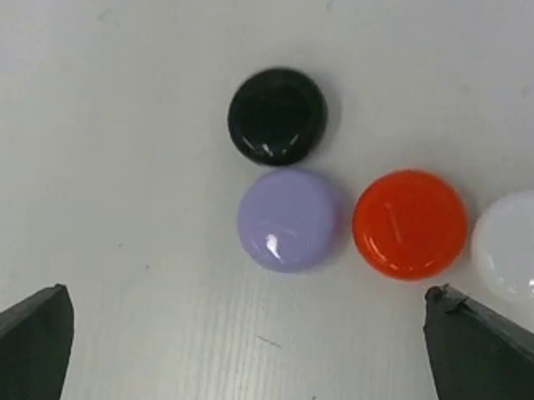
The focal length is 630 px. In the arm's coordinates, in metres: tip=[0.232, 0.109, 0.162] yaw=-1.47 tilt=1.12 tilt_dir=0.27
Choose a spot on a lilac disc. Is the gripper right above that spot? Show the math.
Lilac disc: pixel (288, 222)
Going straight down, the gripper lands at: (356, 328)
Offset right in the picture ≈ -0.029 m
Offset up in the picture ≈ 0.050 m
Picture right, in the arm's axes = (cos(yaw), sin(yaw)) = (cos(-1.47), sin(-1.47)) = (0.101, -0.995)
Picture up, in the arm's axes = (-sin(yaw), cos(yaw)) = (0.995, 0.101)
Move = offset right · picture right + offset up · picture up = -0.029 · (0.101, -0.995) + 0.050 · (0.995, 0.101) = (0.047, 0.034) m
Target = tip + move = (0.232, 0.109) + (0.047, 0.034) = (0.279, 0.143) m
Distance to move = √(0.047² + 0.034²) = 0.058 m
Lined up (within 0.02 m)? 0.058 ≥ 0.02, so no
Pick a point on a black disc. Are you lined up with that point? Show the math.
Black disc: pixel (275, 114)
Going straight down, the gripper lands at: (356, 328)
Offset right in the picture ≈ -0.032 m
Offset up in the picture ≈ 0.101 m
Picture right, in the arm's axes = (cos(yaw), sin(yaw)) = (cos(-1.47), sin(-1.47)) = (0.101, -0.995)
Picture up, in the arm's axes = (-sin(yaw), cos(yaw)) = (0.995, 0.101)
Move = offset right · picture right + offset up · picture up = -0.032 · (0.101, -0.995) + 0.101 · (0.995, 0.101) = (0.097, 0.042) m
Target = tip + move = (0.232, 0.109) + (0.097, 0.042) = (0.329, 0.151) m
Distance to move = √(0.097² + 0.042²) = 0.106 m
Lined up (within 0.02 m)? 0.106 ≥ 0.02, so no
